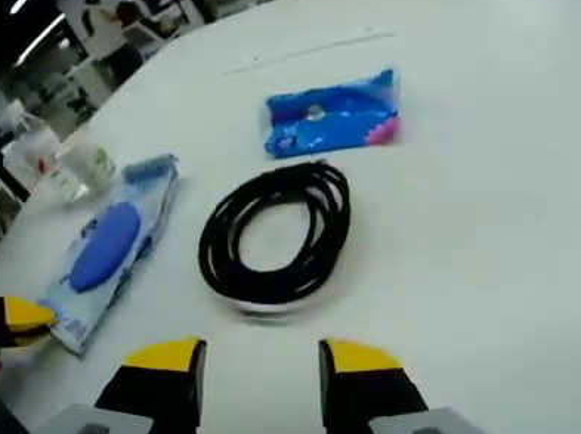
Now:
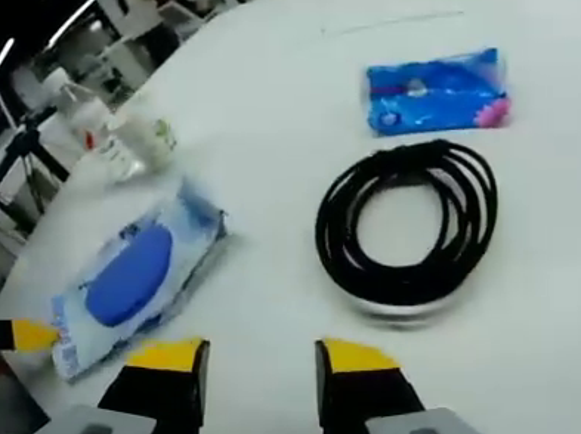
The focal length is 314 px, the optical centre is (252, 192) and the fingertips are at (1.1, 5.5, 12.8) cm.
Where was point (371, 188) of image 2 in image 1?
[253, 207]
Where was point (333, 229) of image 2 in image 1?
[216, 242]
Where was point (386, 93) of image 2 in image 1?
[286, 119]
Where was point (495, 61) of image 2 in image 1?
[391, 82]
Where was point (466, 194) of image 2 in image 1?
[331, 208]
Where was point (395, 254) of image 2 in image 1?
[269, 261]
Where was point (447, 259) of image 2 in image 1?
[306, 264]
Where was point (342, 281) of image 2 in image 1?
[220, 287]
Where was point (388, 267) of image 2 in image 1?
[260, 273]
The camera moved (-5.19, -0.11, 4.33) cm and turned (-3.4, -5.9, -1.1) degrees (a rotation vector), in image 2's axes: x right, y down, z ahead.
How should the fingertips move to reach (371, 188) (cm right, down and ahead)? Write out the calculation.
Match in image 1: (253, 207)
Lens distortion: small
With the camera's turn undone = (253, 207) rotated by (3.4, 5.9, 1.1) degrees = (285, 189)
Shift in x = 285 - 371 = -86 px
Pixels from centre = 285 - 252 = 33 px
Depth = (focal length * move right - pixels from centre * move ahead) / shift = (314 * (-5.19) - 33 * 4.33) / (-86) = (-1629.66 - 142.89) / (-86) = -1772.55 / (-86) = 20.6 cm
Right of the camera ~ 8.2 cm
Down from the camera ~ -0.3 cm
Offset = (right, down, depth) - fingertips = (8.2, -0.3, 20.6) - (1.1, 5.5, 12.8) = (7.1, -5.8, 7.8) cm
Would closing now pinch that exact spot? no
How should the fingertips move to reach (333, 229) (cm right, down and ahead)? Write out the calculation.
Match in image 1: (216, 242)
Lens distortion: small
With the camera's turn undone = (216, 242) rotated by (3.4, 5.9, 1.1) degrees = (248, 222)
Shift in x = 248 - 333 = -85 px
Pixels from centre = 248 - 252 = -4 px
Depth = (focal length * move right - pixels from centre * move ahead) / shift = (314 * (-5.19) - (-4) * 4.33) / (-85) = (-1629.66 - (-17.32)) / (-85) = -1612.34 / (-85) = 19.0 cm
Right of the camera = (x - centre x) * depth / focal length = (333 - 252) * 19.0 / 314 = 4.9 cm
Down from the camera = (y - centre y) * depth / focal length = (229 - 192) * 19.0 / 314 = 2.2 cm
Offset = (right, down, depth) - fingertips = (4.9, 2.2, 19.0) - (1.1, 5.5, 12.8) = (3.8, -3.3, 6.2) cm
Would closing now pinch that exact spot? no
